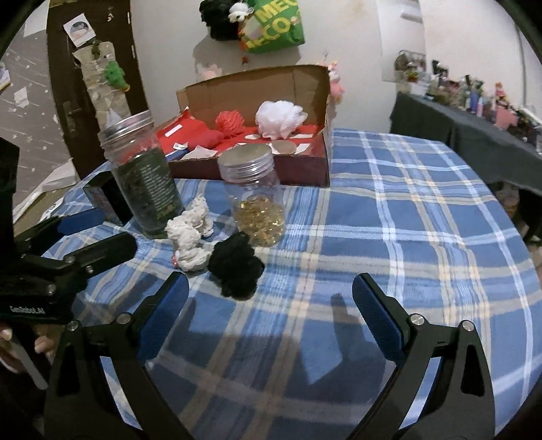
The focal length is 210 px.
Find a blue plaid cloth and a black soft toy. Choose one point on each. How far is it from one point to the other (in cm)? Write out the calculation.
Blue plaid cloth: at (290, 363), depth ≈ 10.1 cm
Black soft toy: at (234, 263), depth ≈ 13.2 cm
Offset across the image ≈ 6.6 cm
Depth offset = 13.2 - 10.1 = 3.1 cm
Total distance = √(offset across the image² + depth offset²) = √(6.6² + 3.1²) = 7.3 cm
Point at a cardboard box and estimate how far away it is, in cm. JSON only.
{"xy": [304, 86], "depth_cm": 38.0}
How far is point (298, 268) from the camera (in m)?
0.151
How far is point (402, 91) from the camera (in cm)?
85.8
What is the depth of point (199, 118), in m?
0.491
